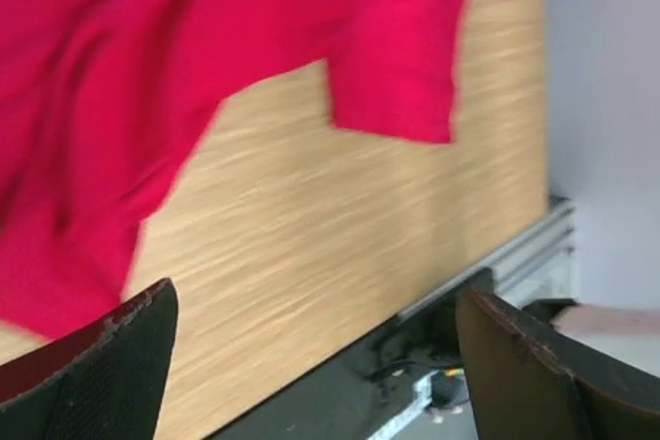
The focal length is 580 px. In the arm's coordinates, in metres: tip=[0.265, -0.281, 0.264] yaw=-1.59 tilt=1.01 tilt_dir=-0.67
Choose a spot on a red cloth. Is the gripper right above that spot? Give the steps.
Red cloth: at (64, 19)
Going straight down, the gripper lands at: (40, 214)
Gap right in the picture ≈ 0.024 m
Gap up in the picture ≈ 0.107 m
Picture right, in the arm's axes = (cos(yaw), sin(yaw)) = (cos(-1.59), sin(-1.59)) = (-0.019, -1.000)
Picture up, in the arm's axes = (-sin(yaw), cos(yaw)) = (1.000, -0.019)
Move = gap right * picture right + gap up * picture up = 0.024 * (-0.019, -1.000) + 0.107 * (1.000, -0.019) = (0.107, -0.026) m
New position = tip + move = (0.265, -0.281) + (0.107, -0.026) = (0.372, -0.307) m
Distance to move = sqrt(0.107^2 + (-0.026)^2) = 0.110 m
Lined up (within 0.02 m)? 0.110 >= 0.02, so no
